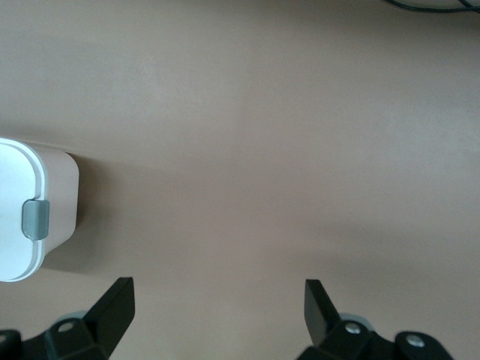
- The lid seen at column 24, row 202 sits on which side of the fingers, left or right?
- I'd say left.
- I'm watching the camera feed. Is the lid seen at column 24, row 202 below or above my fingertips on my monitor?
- The lid seen at column 24, row 202 appears above the fingertips in the photo.
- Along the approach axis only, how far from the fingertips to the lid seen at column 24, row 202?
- The lid seen at column 24, row 202: 29.6 cm.
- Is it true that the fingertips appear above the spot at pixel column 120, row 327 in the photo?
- Yes.
